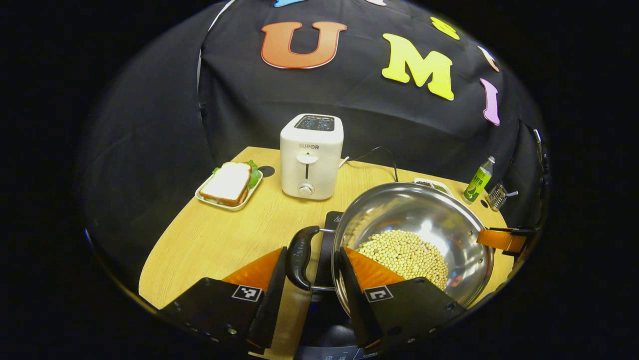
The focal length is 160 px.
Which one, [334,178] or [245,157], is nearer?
[334,178]

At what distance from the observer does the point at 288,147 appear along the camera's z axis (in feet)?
0.827

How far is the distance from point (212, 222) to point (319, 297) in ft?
0.751

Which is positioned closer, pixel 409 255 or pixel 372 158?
pixel 409 255

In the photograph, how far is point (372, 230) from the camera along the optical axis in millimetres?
211

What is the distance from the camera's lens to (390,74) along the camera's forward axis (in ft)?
1.216

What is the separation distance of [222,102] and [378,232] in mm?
636

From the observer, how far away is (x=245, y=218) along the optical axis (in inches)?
10.40

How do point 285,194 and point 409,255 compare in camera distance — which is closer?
point 409,255

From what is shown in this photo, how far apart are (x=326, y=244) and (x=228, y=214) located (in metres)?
0.192

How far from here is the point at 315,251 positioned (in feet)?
0.709

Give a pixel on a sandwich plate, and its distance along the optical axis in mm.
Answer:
(227, 183), 284 mm

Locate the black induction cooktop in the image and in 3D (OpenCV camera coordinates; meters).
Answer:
[330, 225], at (0.019, 0.071, 0.230)

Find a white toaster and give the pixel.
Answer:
(310,156)

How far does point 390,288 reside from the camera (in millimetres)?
66

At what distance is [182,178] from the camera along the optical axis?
17.28 inches

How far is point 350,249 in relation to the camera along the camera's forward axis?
0.136 m

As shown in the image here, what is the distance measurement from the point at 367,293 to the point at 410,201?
0.196 meters

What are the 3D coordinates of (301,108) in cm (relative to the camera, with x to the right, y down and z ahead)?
(-5.4, -27.8, 46.6)

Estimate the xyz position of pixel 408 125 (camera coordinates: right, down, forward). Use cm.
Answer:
(32.6, -23.8, 47.2)

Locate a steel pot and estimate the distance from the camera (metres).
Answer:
[414, 215], 0.220 metres
